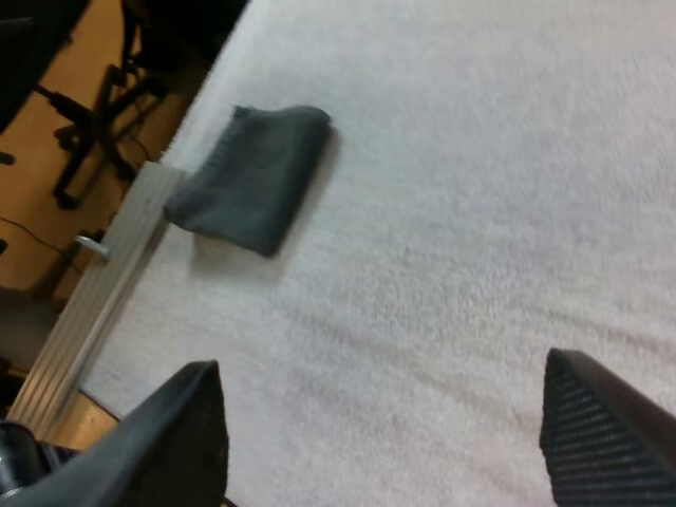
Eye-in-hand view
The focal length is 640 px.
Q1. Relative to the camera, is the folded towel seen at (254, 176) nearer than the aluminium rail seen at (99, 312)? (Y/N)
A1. Y.

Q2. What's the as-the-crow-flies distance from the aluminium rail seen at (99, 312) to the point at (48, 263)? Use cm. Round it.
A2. 202 centimetres.

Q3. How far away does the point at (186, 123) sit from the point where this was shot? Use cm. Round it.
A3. 77 centimetres.

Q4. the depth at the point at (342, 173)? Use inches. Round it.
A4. 23 inches.

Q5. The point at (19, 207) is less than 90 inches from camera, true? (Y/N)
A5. N.

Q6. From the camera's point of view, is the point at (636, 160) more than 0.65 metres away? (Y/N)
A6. N.

